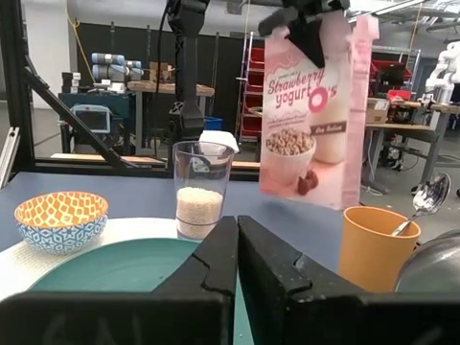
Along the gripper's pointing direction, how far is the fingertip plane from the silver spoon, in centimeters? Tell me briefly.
21.7 centimeters more.

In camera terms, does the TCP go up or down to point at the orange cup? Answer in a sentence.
Move the hand down.

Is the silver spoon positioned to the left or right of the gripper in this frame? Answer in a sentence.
It's right for the silver spoon.

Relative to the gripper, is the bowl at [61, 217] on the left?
Yes

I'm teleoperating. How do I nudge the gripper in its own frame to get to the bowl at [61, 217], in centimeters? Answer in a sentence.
Go 22.4 centimeters left, 16.7 centimeters down and 31.1 centimeters forward.

